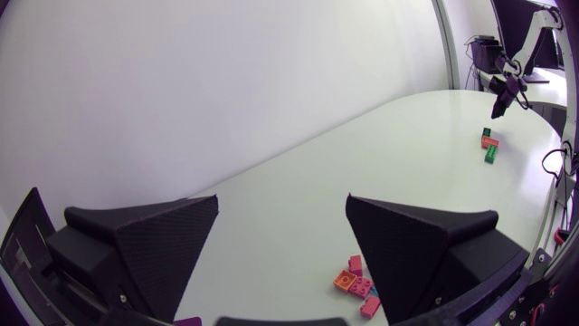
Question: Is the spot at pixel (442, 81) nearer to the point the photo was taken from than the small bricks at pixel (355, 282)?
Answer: no

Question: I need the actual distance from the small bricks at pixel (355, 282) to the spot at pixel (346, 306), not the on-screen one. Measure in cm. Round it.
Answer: 5 cm

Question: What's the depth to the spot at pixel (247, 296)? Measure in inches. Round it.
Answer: 13 in

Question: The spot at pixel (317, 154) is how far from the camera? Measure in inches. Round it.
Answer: 29 in

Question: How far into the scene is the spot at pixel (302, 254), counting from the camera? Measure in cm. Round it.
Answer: 40 cm

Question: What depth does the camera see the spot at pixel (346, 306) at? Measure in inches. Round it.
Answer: 10 in

